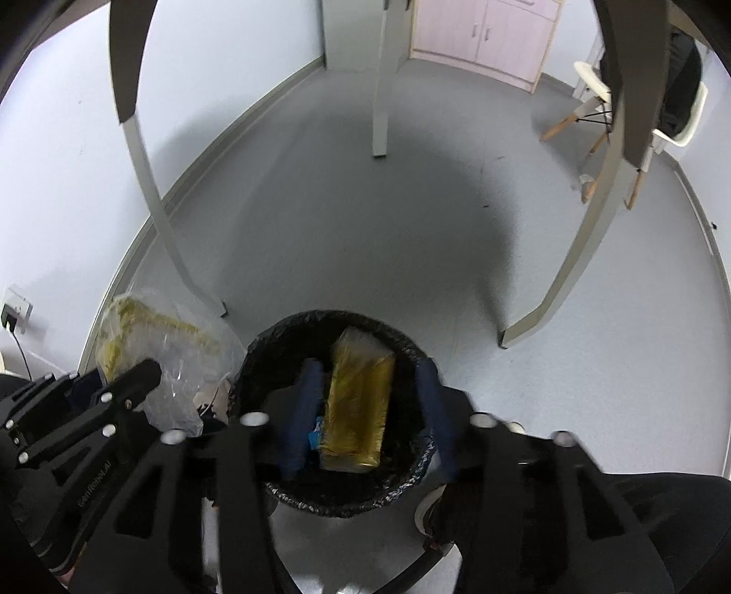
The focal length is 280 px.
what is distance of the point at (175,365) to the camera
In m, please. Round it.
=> 0.12
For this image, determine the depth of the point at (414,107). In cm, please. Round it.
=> 96
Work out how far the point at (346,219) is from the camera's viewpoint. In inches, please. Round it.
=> 28
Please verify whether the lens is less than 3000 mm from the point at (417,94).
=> Yes.
